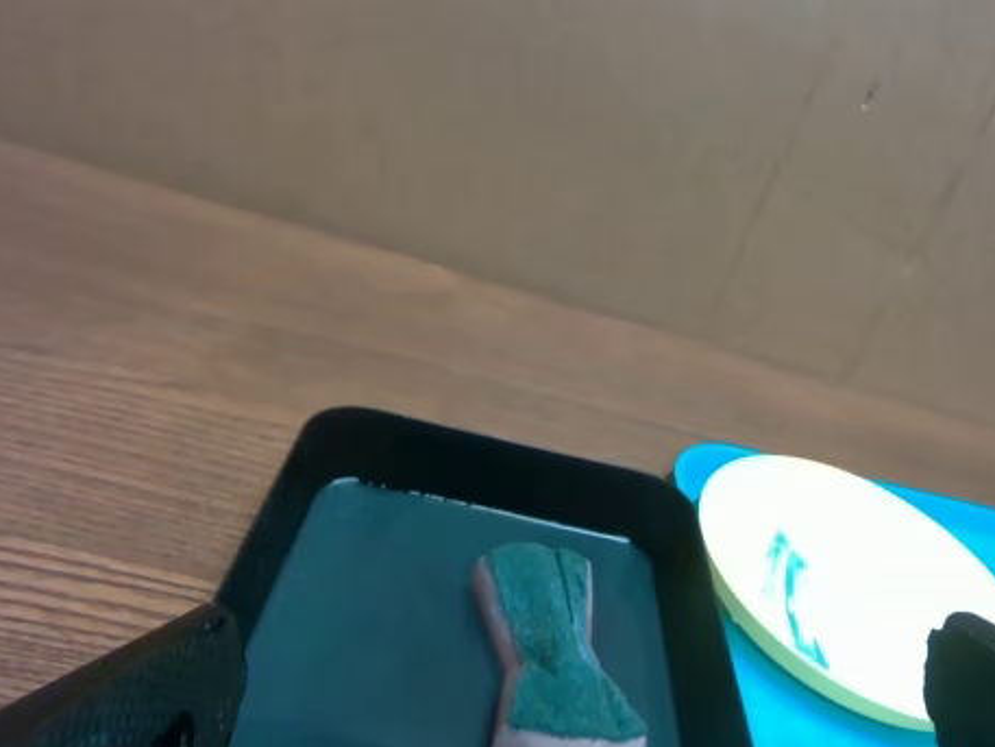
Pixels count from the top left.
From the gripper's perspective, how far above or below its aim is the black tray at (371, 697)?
Down: 13.8 cm

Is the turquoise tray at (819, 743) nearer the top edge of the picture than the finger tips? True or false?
False

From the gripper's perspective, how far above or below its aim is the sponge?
Down: 13.8 cm

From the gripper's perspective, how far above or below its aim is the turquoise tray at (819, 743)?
Down: 19.3 cm

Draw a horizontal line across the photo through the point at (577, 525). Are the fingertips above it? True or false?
False

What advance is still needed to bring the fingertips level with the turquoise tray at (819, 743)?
~13.3 cm

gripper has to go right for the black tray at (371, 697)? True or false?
False

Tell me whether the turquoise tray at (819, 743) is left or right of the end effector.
Right

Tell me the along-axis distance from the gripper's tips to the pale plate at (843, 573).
~24.4 cm

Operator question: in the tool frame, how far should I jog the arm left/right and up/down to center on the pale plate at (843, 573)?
Right: 14.5 cm, down: 19.5 cm

